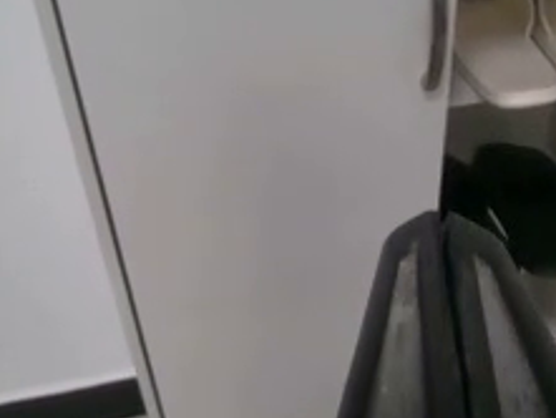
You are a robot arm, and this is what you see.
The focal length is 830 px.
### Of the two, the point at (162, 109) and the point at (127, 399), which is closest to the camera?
The point at (162, 109).

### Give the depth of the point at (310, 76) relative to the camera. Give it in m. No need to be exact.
~0.52 metres.

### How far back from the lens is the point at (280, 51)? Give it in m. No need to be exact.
~0.51 metres.

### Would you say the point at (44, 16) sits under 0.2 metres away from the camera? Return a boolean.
False

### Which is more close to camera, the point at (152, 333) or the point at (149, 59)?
The point at (149, 59).

